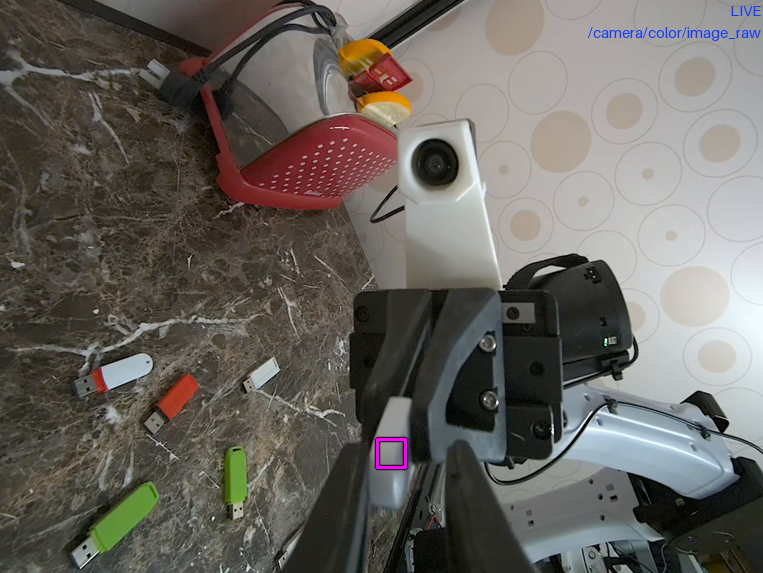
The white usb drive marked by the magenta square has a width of 1.1 centimeters.
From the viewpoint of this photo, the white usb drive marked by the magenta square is 9.1 centimeters away.
